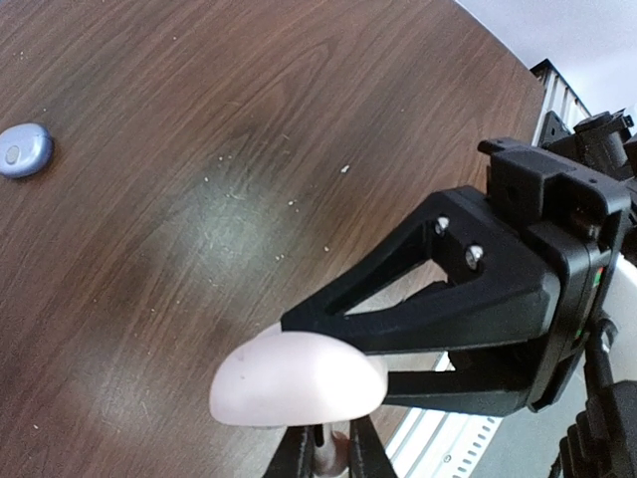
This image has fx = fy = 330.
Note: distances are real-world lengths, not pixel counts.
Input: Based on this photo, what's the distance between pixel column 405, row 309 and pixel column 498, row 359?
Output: 4.7 cm.
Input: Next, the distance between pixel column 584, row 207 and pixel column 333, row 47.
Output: 32.5 cm.
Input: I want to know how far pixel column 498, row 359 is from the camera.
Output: 10.3 cm.
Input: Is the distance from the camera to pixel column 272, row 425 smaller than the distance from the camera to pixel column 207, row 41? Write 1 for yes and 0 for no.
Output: 1
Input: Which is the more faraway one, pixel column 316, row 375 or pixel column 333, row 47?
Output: Pixel column 333, row 47.
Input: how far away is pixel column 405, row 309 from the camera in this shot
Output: 8.8 cm.
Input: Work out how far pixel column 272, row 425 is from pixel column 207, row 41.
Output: 34.2 cm.
